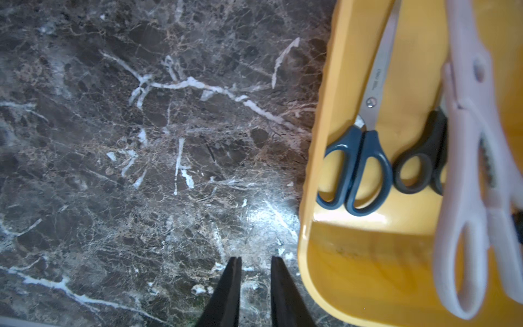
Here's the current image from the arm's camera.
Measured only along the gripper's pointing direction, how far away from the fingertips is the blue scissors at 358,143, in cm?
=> 8.2cm
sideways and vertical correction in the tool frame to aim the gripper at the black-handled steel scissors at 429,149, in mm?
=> right 144mm, up 29mm
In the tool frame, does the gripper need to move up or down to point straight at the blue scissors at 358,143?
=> up
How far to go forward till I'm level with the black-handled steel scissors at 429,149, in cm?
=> 7.7cm
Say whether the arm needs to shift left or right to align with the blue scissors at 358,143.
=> right
